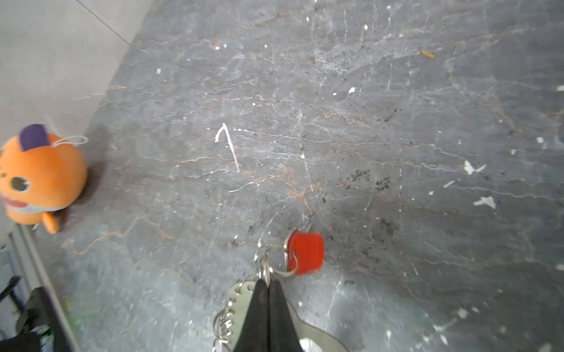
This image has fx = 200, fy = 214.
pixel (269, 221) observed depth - 7.9 in
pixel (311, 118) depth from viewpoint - 8.2 in
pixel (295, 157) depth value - 8.1 in
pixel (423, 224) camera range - 5.9 in
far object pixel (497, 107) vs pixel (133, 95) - Pixel (133, 95)
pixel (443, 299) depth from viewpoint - 5.4 in
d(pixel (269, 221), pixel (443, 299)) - 5.6 in
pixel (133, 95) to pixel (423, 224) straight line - 18.3 in
